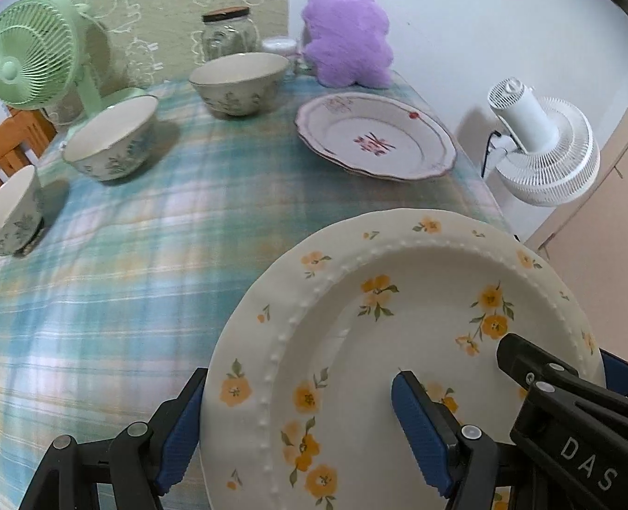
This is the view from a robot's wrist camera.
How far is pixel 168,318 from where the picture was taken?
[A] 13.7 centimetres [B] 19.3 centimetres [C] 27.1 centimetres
[B] 19.3 centimetres
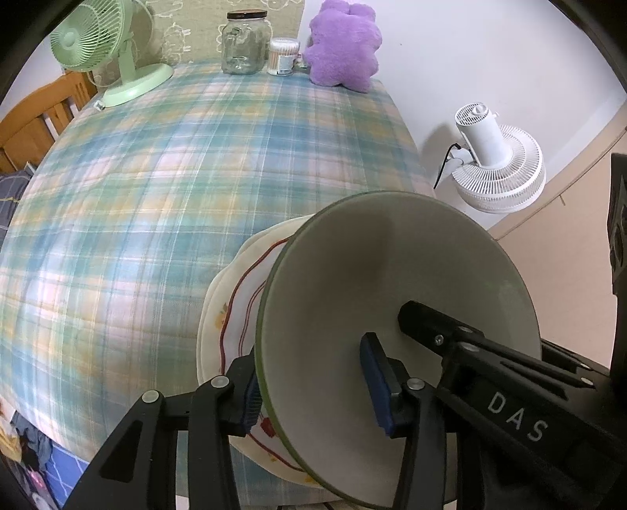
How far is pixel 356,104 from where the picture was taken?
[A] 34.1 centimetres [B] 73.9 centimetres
[A] 34.1 centimetres
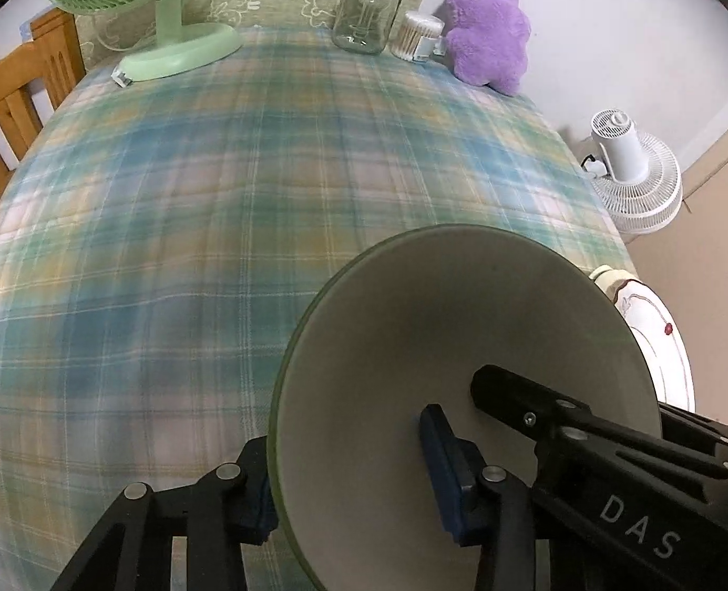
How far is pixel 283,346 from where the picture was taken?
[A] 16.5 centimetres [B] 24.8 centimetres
[A] 16.5 centimetres
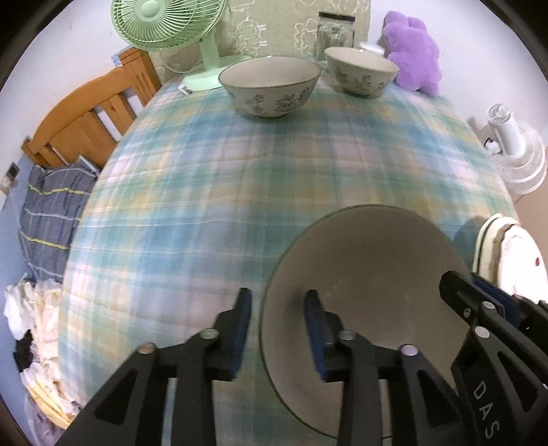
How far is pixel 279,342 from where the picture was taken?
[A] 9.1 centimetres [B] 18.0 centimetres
[A] 9.1 centimetres
